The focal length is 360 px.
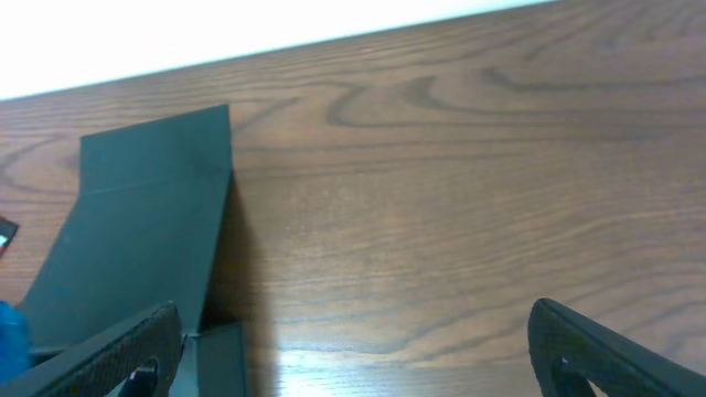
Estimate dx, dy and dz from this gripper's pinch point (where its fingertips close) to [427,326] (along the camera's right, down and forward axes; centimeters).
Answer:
(7.3, 8.8, 24.1)

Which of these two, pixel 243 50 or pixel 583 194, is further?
pixel 243 50

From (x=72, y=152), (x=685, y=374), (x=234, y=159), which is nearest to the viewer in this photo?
(x=685, y=374)

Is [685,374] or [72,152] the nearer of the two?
[685,374]

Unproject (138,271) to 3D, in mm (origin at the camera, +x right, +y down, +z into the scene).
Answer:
(-202, 72, 340)

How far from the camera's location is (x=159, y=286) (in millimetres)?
323

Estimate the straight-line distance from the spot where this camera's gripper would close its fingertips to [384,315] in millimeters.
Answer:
264

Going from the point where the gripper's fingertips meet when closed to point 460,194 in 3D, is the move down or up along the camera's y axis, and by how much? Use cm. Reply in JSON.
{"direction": "up", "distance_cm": 3.7}

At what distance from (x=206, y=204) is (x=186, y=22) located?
20.2cm

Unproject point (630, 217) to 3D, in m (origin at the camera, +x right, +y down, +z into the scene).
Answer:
(0.255, 0.019, 0.321)

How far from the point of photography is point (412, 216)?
0.357 meters

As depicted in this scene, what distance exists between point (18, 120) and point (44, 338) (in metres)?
0.327

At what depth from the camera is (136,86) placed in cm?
44.7

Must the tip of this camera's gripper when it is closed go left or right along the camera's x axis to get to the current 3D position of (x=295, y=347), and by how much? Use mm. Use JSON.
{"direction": "left", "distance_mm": 54}

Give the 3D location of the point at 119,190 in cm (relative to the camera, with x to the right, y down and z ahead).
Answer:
(-27.3, -0.8, 42.2)

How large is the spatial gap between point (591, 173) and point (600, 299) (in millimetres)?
115

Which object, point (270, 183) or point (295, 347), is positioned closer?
point (295, 347)

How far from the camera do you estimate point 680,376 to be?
0.188ft

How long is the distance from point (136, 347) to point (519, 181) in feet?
1.128

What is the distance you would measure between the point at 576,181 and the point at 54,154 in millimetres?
601

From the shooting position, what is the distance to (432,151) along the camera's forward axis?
36.5 centimetres

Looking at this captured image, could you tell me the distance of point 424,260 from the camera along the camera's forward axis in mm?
347

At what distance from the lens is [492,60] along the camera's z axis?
1.217 feet

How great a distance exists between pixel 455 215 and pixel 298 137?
0.186 metres

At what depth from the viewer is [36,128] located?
0.463m

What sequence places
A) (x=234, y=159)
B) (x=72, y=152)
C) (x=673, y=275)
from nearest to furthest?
(x=673, y=275) < (x=234, y=159) < (x=72, y=152)

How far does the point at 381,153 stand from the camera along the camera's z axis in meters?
0.374
